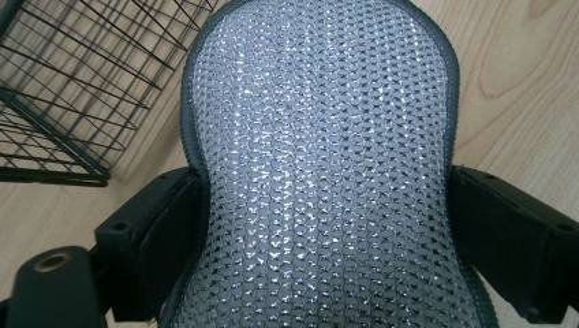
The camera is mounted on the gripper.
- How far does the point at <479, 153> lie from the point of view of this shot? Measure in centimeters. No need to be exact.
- 13 centimeters
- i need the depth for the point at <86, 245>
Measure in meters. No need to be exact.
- 0.18 meters
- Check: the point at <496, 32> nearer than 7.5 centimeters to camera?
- No
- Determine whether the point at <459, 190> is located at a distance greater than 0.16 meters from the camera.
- No
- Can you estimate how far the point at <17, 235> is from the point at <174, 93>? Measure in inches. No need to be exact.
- 5 inches
